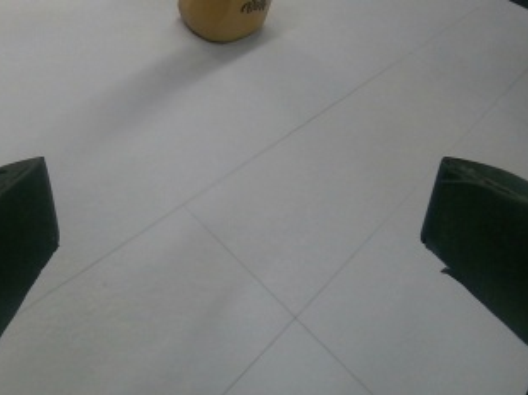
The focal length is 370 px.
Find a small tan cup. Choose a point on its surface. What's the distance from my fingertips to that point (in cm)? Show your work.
Where the fingertips would meet: pixel (232, 188), depth ~ 10.8 cm
Small tan cup: pixel (222, 21), depth ~ 31.2 cm
Forward = object depth - fingertip depth = 31.2 - 10.8 = 20.4 cm
Right of the fingertips ~ 0.0 cm
Down from the fingertips ~ -15.1 cm
Distance = sqrt(forward**2 + right**2 + down**2) = sqrt(20.4**2 + 0.0**2 + (-15.1)**2) = 25.4 cm
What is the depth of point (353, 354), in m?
0.191
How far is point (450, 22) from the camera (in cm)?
42.4
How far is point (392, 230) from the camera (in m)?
0.241
